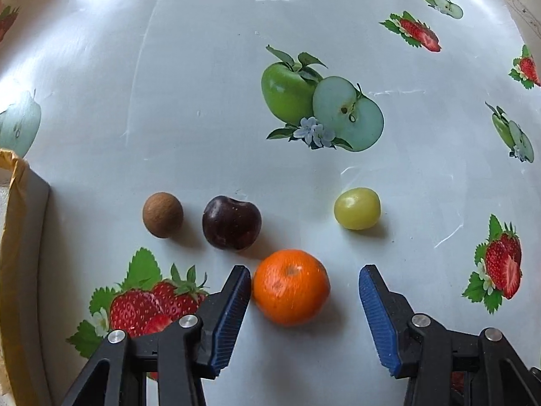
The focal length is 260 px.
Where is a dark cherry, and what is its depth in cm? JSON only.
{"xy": [232, 222], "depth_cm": 11.4}
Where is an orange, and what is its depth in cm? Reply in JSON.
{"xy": [291, 286], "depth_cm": 10.6}
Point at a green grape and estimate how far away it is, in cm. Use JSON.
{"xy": [357, 208], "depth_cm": 13.7}
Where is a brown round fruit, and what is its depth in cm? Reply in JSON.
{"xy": [163, 215], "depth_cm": 10.8}
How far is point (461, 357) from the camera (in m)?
0.061
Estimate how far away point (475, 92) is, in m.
0.233
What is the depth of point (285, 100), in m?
0.154
